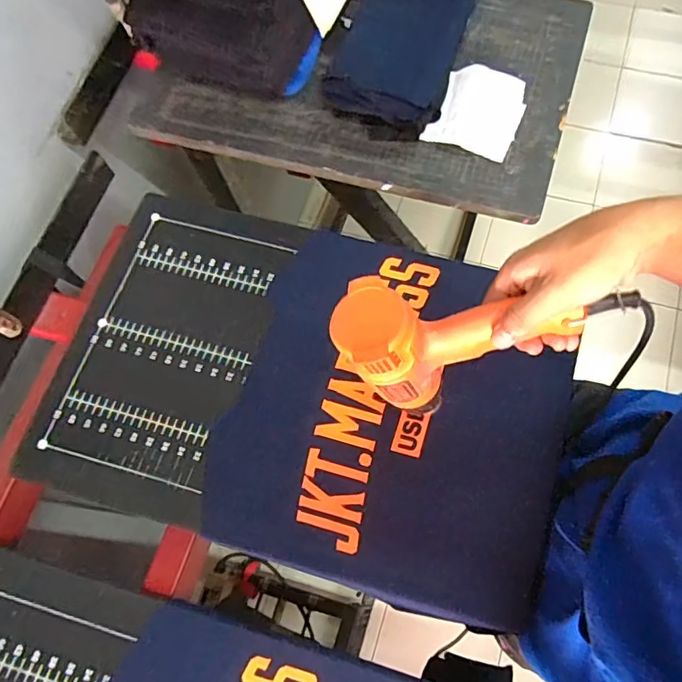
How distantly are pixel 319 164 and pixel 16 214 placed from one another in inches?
18.07

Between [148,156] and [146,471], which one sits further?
[148,156]

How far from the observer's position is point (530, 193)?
2.244 ft

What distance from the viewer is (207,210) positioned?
29.17 inches

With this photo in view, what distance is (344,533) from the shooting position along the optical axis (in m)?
0.538

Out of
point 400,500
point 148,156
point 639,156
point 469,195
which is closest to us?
point 400,500

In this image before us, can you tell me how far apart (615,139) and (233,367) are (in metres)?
1.819

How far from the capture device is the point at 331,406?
59.5cm

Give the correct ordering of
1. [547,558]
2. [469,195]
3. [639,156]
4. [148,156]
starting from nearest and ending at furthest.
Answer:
[547,558] < [469,195] < [148,156] < [639,156]

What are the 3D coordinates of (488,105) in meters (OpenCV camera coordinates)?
(0.213, -0.327, 0.747)

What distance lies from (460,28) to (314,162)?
0.318m

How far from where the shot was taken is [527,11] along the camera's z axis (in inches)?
32.14

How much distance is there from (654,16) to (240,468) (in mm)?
2459

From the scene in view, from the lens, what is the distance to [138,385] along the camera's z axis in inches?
25.42

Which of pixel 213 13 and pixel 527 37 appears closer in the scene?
pixel 213 13

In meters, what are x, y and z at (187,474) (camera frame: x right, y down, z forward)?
(-0.169, 0.154, 0.589)

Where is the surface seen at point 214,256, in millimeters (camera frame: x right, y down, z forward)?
(-159, -104, 707)

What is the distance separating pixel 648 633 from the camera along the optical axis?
302 mm

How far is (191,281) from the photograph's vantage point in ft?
2.296

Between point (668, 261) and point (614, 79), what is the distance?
199.0cm

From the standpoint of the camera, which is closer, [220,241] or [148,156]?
[220,241]

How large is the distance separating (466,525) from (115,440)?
41.6 cm

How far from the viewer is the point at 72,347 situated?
677mm
